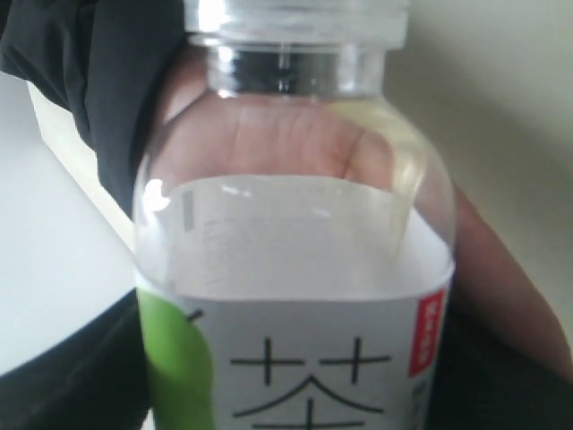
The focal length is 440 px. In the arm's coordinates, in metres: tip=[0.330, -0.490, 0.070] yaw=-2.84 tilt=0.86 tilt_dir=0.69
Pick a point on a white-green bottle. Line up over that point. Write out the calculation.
White-green bottle: at (269, 340)
Where the gripper would land: (458, 184)
Gap right in the picture ≈ 0.018 m (measured in the arm's xy plane; from this camera angle, the point appears left of the landing spot)
Gap up in the picture ≈ 0.030 m (measured in the arm's xy plane; from this camera angle, the point appears below the landing spot)
Picture right, in the arm's axes = (cos(yaw), sin(yaw)) = (cos(-2.84), sin(-2.84)) = (-0.955, -0.297)
Picture up, in the arm's axes = (-sin(yaw), cos(yaw)) = (0.297, -0.955)
Move = gap right × picture right + gap up × picture up = 0.018 × (-0.955, -0.297) + 0.030 × (0.297, -0.955) = (-0.008, -0.034) m
New position = tip + move = (0.330, -0.490) + (-0.008, -0.034) = (0.322, -0.524) m
Distance to move = √((-0.008)² + (-0.034)²) = 0.035 m
Lined up before the move (within 0.02 m)? 0.035 ≥ 0.02, so no
